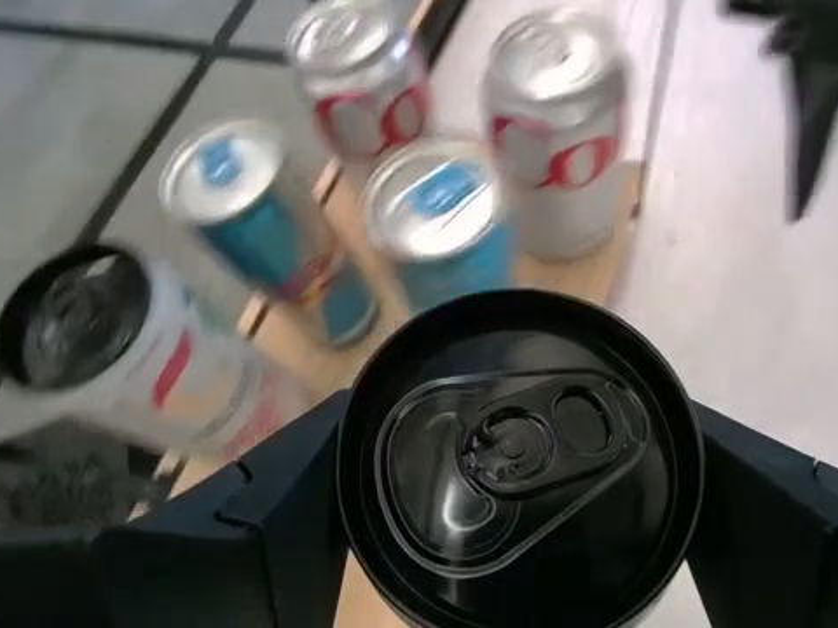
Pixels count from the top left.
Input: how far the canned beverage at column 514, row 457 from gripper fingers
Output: 0.02 m.
